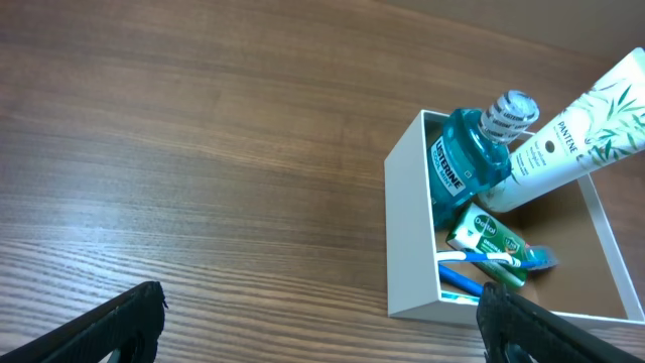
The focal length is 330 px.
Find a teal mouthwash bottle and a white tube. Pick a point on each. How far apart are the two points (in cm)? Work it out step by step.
Teal mouthwash bottle: pixel (466, 165), depth: about 28.9 cm
White tube: pixel (574, 136), depth: about 28.2 cm
Gap in the image plane: about 9.7 cm
Depth gap = 28.9 - 28.2 = 0.7 cm
Total distance = sqrt(gap in the image plane^2 + depth gap^2) = sqrt(9.7^2 + 0.7^2) = 9.7 cm
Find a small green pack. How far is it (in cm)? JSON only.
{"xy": [488, 237], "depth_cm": 35.9}
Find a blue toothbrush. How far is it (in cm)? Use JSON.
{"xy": [495, 259], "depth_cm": 34.1}
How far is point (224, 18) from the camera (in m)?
0.482
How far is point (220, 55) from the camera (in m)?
0.444
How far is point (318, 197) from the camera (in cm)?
37.3
